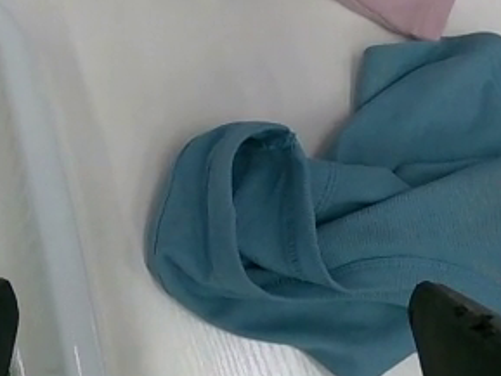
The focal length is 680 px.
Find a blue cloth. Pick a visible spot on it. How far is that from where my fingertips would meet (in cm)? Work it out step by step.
Where the fingertips would meet: at (219, 302), depth ≈ 14.9 cm
Blue cloth: at (446, 186), depth ≈ 39.3 cm
Ahead = object depth - fingertip depth = 39.3 - 14.9 = 24.4 cm
Right of the fingertips ≈ 12.9 cm
Down from the fingertips ≈ -3.6 cm
Straight-line distance = √(ahead² + right² + down²) = √(24.4² + 12.9² + (-3.6)²) = 27.8 cm
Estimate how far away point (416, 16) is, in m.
0.45
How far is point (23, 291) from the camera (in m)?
0.39
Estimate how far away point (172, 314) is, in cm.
40.3
